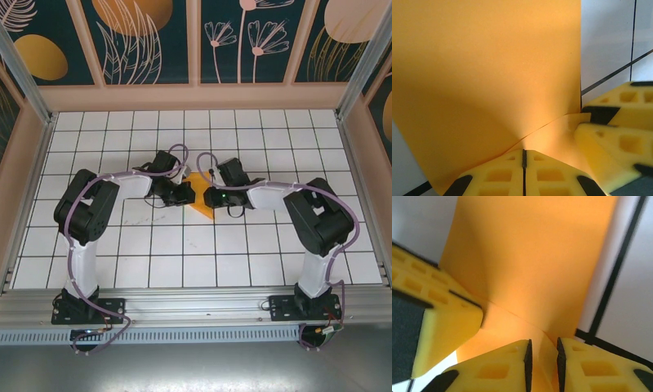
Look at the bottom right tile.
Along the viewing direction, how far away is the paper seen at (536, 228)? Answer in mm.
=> I'd estimate 107 mm.
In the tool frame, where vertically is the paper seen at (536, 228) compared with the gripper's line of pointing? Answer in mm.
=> 47 mm up in the tool frame.
